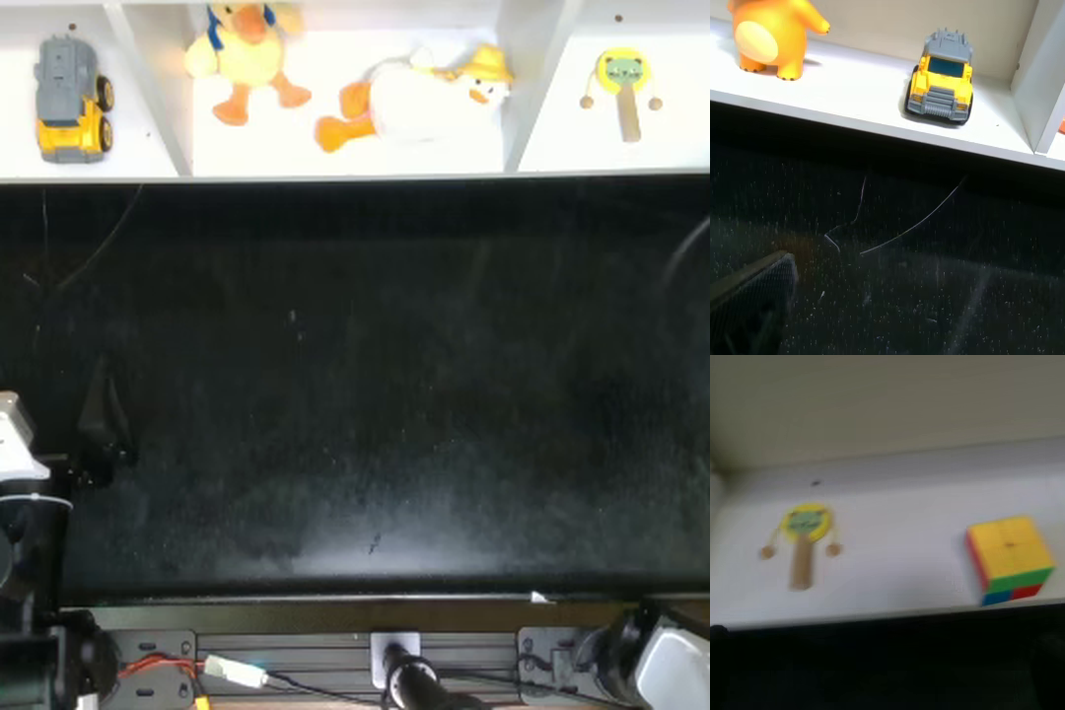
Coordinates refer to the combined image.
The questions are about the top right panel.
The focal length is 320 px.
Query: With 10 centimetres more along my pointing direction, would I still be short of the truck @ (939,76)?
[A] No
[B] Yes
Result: [B] Yes
